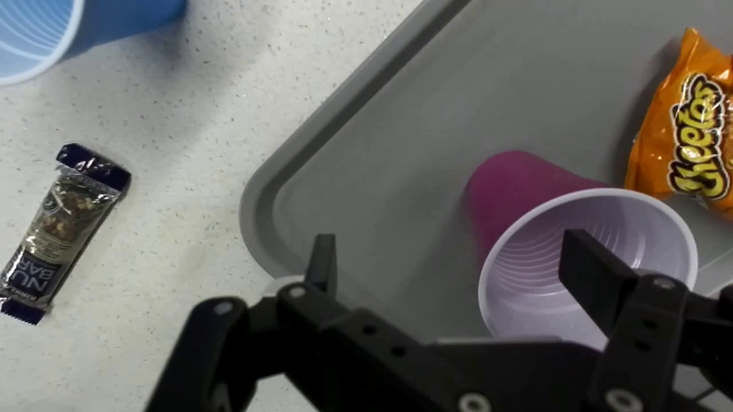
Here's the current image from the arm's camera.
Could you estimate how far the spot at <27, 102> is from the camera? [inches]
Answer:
11.0 inches
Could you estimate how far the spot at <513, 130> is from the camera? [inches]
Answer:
10.9 inches
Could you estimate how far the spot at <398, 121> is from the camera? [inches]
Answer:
10.9 inches
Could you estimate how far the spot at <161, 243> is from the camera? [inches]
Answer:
12.6 inches
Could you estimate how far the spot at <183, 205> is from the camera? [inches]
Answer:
12.1 inches
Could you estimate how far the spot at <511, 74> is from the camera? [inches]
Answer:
10.4 inches
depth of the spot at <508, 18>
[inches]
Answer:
9.9 inches
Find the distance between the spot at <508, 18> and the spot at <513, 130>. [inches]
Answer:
2.7 inches
